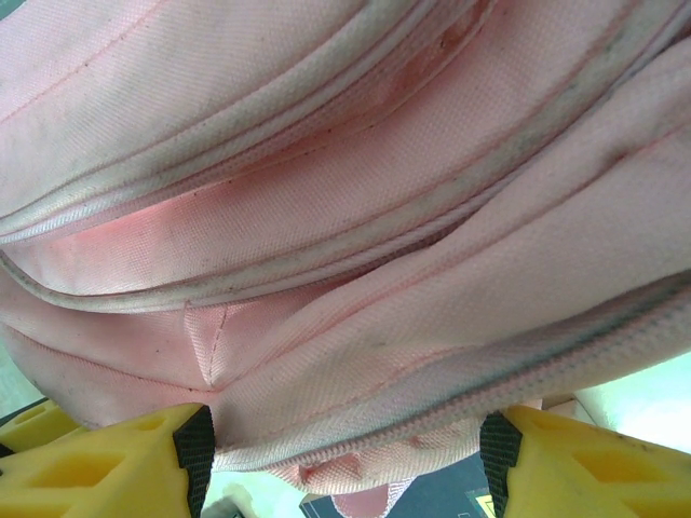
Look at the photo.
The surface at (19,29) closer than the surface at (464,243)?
No.

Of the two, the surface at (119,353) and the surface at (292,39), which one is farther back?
The surface at (119,353).

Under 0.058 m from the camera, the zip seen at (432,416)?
No.

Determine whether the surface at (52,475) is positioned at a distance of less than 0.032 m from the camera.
No.

